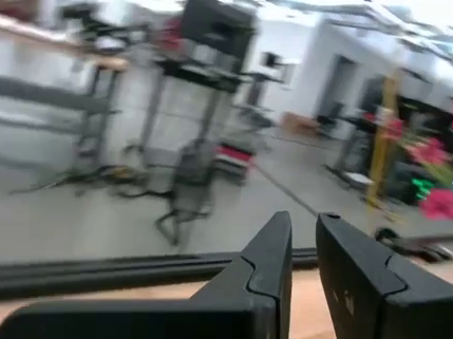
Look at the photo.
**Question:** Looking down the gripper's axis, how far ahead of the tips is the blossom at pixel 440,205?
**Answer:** Still 213 millimetres.

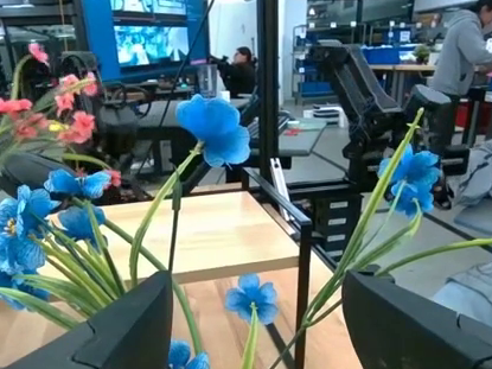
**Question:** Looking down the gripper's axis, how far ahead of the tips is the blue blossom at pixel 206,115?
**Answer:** Still 76 millimetres.

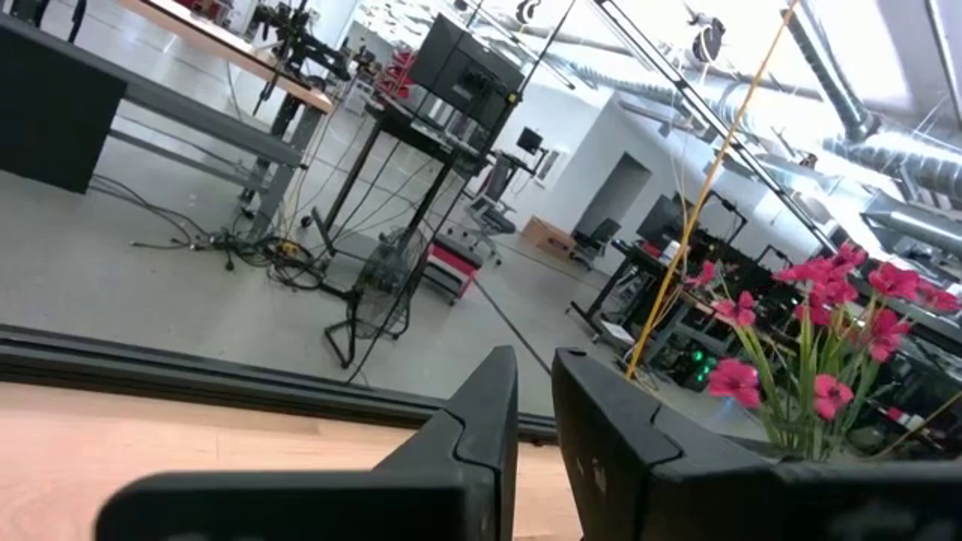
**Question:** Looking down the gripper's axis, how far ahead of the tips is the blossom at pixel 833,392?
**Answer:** Still 221 millimetres.

